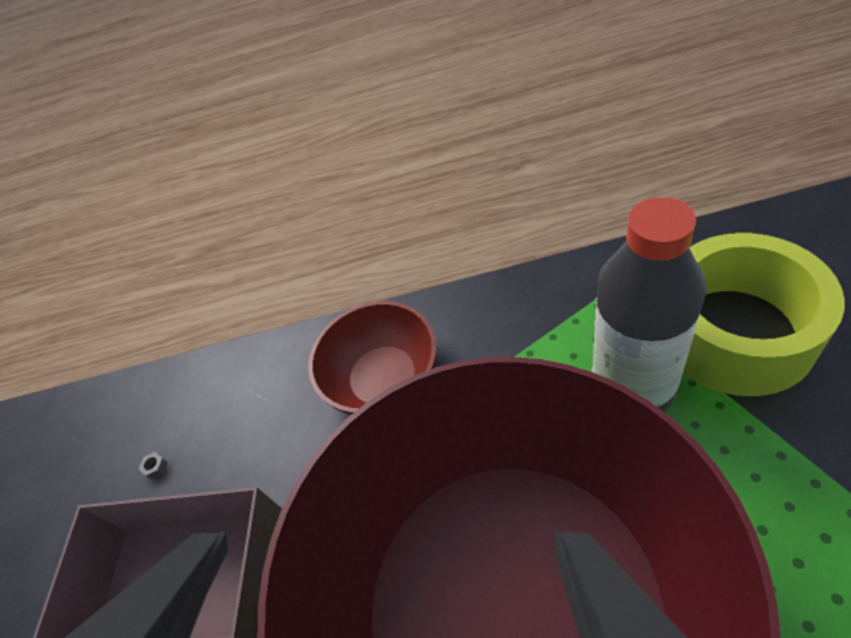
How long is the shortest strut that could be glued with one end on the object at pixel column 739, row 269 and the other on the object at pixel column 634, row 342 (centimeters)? 0.5
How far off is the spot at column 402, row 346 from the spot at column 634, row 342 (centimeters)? 19.1
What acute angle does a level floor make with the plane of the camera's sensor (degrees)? 38
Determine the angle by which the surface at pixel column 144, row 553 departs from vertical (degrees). 90
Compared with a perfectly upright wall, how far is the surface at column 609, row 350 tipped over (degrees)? 0
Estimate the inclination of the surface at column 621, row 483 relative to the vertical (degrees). 29
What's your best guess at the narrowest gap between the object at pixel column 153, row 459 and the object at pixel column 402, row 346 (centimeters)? 12.9
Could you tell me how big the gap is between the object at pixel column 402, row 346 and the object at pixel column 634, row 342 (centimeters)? 10.7
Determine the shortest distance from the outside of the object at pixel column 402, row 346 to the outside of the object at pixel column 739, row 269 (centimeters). 15.8
